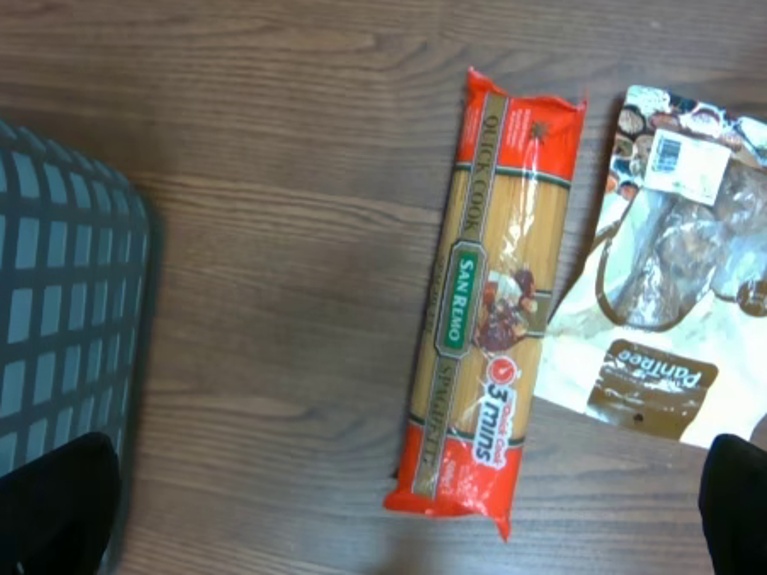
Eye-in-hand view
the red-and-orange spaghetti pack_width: 83 mm
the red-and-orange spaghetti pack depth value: 371 mm
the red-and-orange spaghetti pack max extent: 288 mm
